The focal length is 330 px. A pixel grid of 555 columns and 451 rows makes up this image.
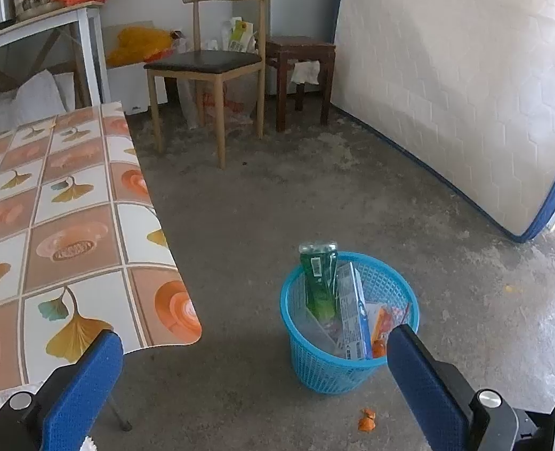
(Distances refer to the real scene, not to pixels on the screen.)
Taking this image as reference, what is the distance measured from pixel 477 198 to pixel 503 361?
28.51 inches

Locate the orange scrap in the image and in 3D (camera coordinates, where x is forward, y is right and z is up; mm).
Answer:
[367,421], at (567, 191, -395)

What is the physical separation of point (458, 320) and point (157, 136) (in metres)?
1.406

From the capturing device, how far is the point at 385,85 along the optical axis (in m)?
1.480

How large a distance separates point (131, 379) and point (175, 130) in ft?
4.284

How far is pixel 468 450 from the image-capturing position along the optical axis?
0.169ft

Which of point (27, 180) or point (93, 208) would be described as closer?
point (93, 208)

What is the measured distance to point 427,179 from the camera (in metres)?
1.323

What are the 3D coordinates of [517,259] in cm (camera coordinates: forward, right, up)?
(96.2, 88.2, -10.9)

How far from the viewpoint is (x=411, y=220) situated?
109.4 cm

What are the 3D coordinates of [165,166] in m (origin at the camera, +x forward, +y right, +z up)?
(1.317, -0.469, 0.253)

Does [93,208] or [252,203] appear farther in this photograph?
[252,203]

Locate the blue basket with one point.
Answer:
[312, 369]

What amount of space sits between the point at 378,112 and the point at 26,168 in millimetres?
1576

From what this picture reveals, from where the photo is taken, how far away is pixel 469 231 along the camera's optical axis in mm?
1066

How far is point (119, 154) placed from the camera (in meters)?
0.406

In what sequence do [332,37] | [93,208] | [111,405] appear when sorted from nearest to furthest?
[93,208] → [111,405] → [332,37]

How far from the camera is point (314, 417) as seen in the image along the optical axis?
58.3cm

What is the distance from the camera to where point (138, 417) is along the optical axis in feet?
1.802
